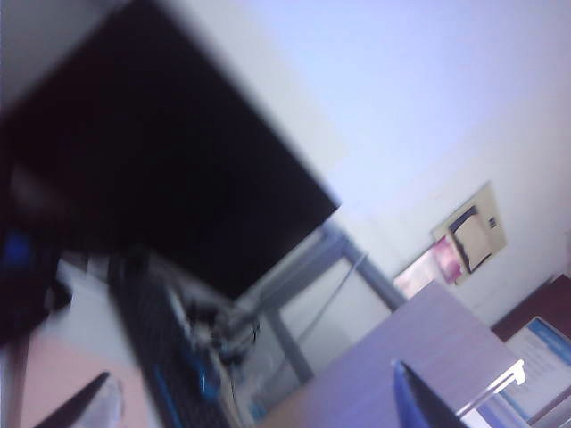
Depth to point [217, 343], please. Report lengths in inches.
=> 35.8 in.
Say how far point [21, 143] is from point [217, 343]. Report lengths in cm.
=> 56.6 cm.
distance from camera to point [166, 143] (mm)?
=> 613 mm.
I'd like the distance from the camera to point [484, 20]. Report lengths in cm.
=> 91.0 cm.
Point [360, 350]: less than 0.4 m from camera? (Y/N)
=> N.
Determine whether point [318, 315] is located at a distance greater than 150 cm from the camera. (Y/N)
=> N.
